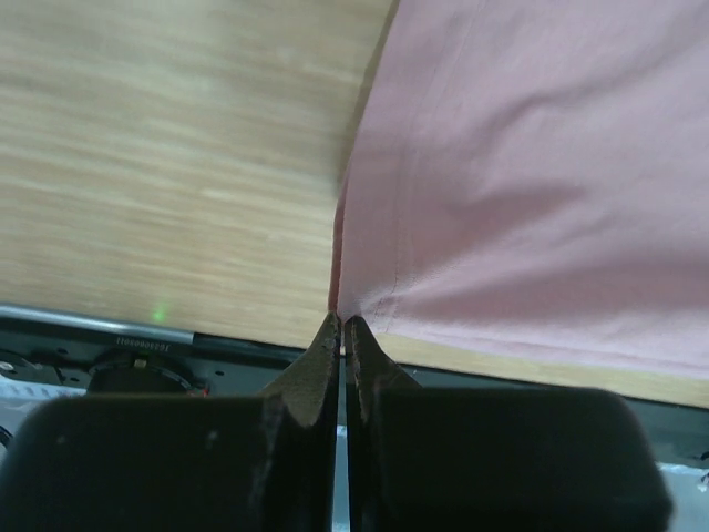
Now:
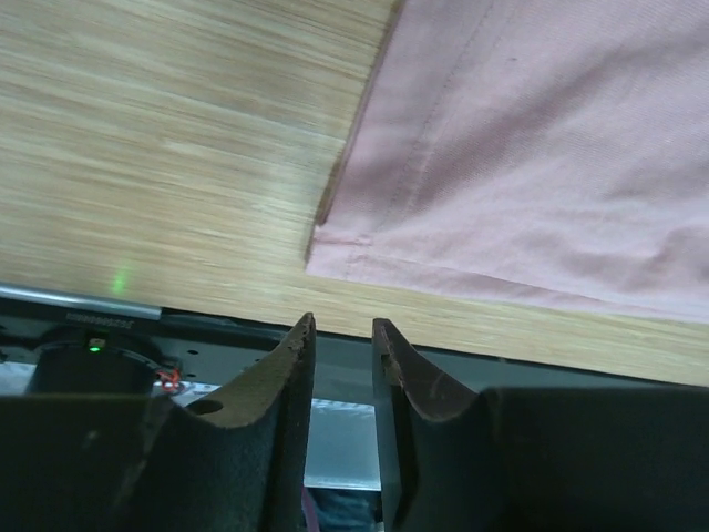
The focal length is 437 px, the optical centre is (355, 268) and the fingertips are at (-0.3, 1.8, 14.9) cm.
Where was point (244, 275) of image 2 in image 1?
[264, 299]
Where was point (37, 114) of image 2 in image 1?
[110, 174]
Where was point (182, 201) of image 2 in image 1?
[216, 236]
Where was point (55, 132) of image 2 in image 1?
[122, 186]
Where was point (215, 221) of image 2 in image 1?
[241, 252]
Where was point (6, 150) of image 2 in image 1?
[85, 201]
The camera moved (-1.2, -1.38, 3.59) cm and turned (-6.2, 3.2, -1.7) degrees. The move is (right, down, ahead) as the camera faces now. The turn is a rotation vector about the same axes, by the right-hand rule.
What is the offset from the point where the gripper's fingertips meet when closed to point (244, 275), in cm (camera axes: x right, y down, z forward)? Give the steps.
Match in image 1: (264, 299)
Lens distortion: small
With the camera's turn undone = (264, 299) rotated by (6.2, -3.2, 1.7) degrees = (238, 249)
Parallax in y = 249 - 275 = -26 px
Pixels from centre = 249 - 268 = -19 px
Depth = (focal length · move down - pixels from centre · move ahead) / parallax = (437 · (-1.38) - (-19) · 3.59) / (-26) = (-603.06 - (-68.21)) / (-26) = -534.85 / (-26) = 20.6 cm
Right of the camera = (x - centre x) · depth / focal length = (244 - 355) · 20.6 / 437 = -5.2 cm
Down from the camera = (y - centre y) · depth / focal length = (275 - 268) · 20.6 / 437 = 0.3 cm
From the fingertips = (right, down, depth) - fingertips = (-5.2, 0.3, 20.6) - (-0.3, 1.8, 14.9) = (-4.9, -1.5, 5.7) cm
Is that point where the fingertips would close? no
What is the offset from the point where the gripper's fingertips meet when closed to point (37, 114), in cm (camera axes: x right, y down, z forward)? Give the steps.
Match in image 1: (110, 174)
Lens distortion: small
With the camera's turn undone = (110, 174) rotated by (6.2, -3.2, 1.7) degrees = (72, 111)
Parallax in x = 72 - 37 = 35 px
Pixels from centre = 72 - 355 = -283 px
Depth = (focal length · move right - pixels from centre · move ahead) / parallax = (437 · (-1.2) - (-283) · 3.59) / 35 = (-524.4 - (-1015.97)) / 35 = 491.57 / 35 = 14.0 cm
Right of the camera ≈ -10.4 cm
Down from the camera ≈ -5.0 cm
From the fingertips = (right, down, depth) - fingertips = (-10.4, -5.0, 14.0) - (-0.3, 1.8, 14.9) = (-10.1, -6.8, -0.9) cm
Is that point where the fingertips would close? no
